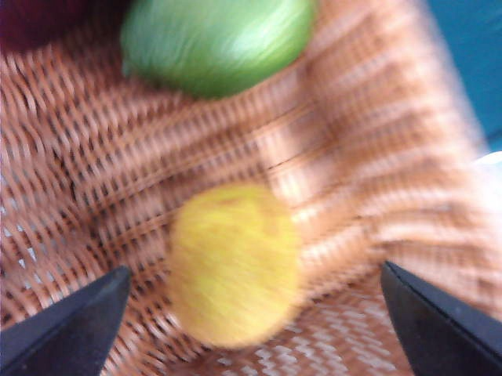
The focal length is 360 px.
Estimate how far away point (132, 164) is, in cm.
18.0
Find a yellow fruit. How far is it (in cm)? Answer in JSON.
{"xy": [233, 265], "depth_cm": 13.6}
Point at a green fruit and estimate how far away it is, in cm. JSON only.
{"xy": [212, 44], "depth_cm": 13.6}
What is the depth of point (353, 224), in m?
0.193
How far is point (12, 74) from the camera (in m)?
0.166
